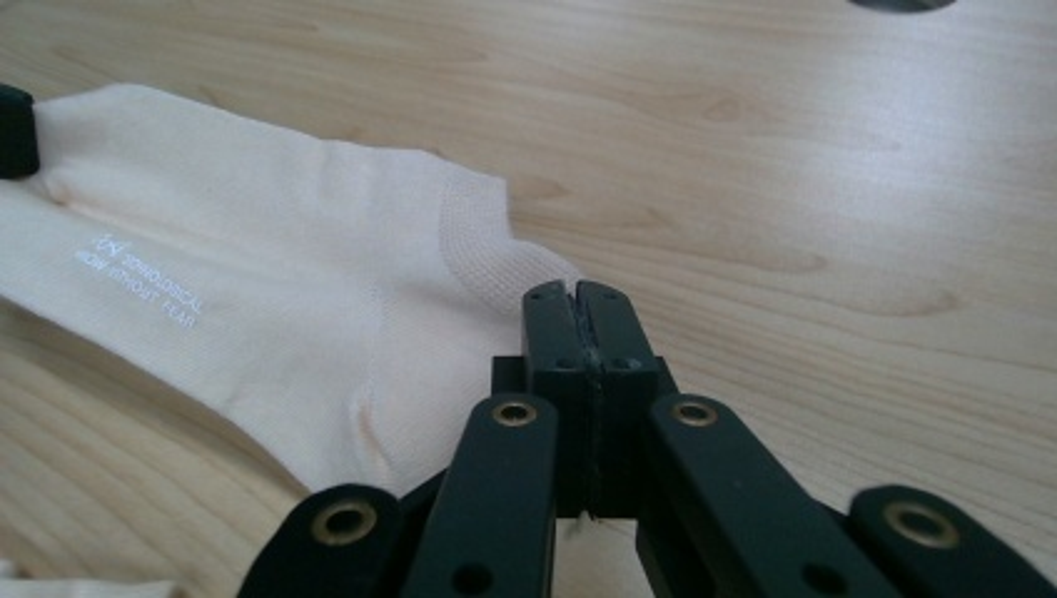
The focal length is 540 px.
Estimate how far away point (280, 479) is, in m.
0.141
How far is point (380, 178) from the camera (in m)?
0.152
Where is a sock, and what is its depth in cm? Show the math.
Position in the image: (297, 267)
Edge pixels: (181, 389), (337, 143)
Size in the image = √((337 - 181)² + (389 - 143)²) = 291 px
Physical size ≈ 8.2 cm
Distance from the camera = focal length · physical size / size in the image = 540 · 8.2 / 291 = 15.2 cm
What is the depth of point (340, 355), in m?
0.126
